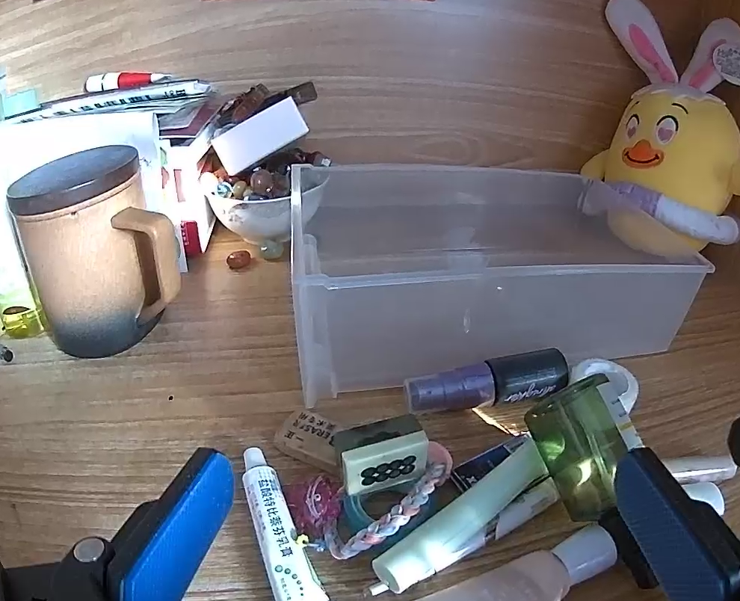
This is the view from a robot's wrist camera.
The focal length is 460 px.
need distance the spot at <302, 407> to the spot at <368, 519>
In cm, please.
8.5
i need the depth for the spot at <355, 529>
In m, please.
0.165
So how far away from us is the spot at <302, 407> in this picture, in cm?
23.8
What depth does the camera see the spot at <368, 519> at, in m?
0.166
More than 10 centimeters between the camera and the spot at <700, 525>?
no
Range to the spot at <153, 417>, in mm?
227
